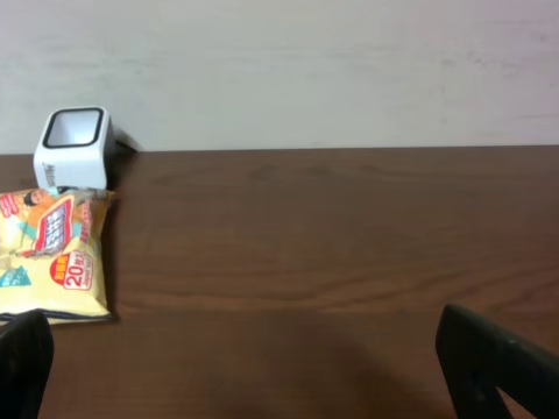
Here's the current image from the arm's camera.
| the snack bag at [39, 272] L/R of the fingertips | Left |
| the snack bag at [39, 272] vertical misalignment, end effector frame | 10.0 cm down |
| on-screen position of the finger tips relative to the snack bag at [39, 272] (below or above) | Below |
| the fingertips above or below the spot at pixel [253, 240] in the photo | Below |
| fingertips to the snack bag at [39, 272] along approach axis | 17.8 cm |
